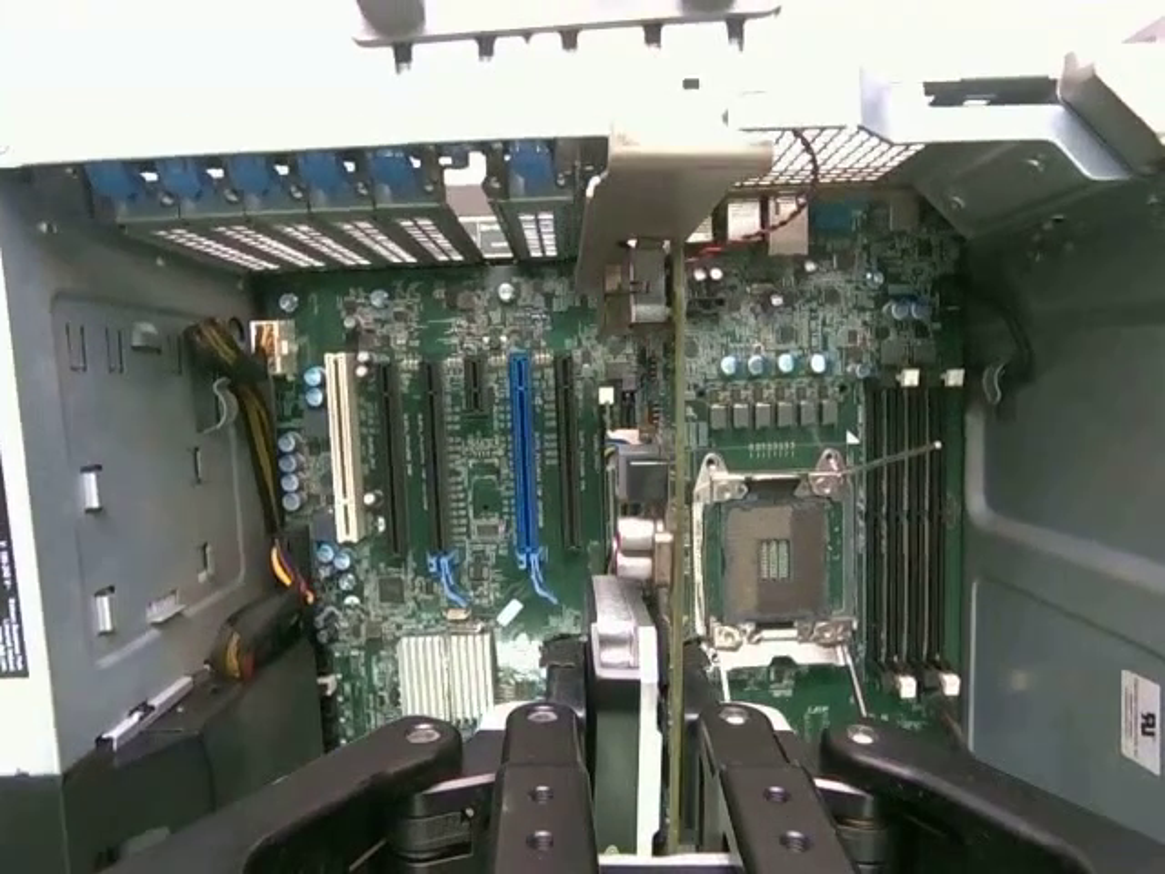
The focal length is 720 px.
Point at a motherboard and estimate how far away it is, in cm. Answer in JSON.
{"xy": [479, 459], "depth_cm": 33.1}
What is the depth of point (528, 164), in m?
0.209
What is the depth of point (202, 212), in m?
0.218
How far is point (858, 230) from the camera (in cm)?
32.3
